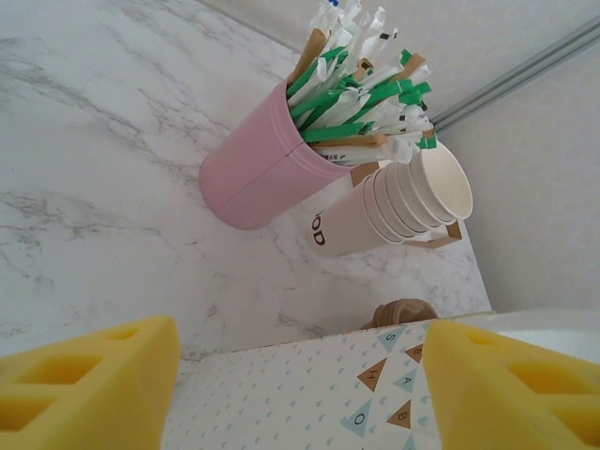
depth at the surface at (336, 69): 0.254 m
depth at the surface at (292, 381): 0.199 m
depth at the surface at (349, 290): 0.499 m
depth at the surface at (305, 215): 0.496 m
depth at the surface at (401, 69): 0.319 m
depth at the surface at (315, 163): 0.307 m
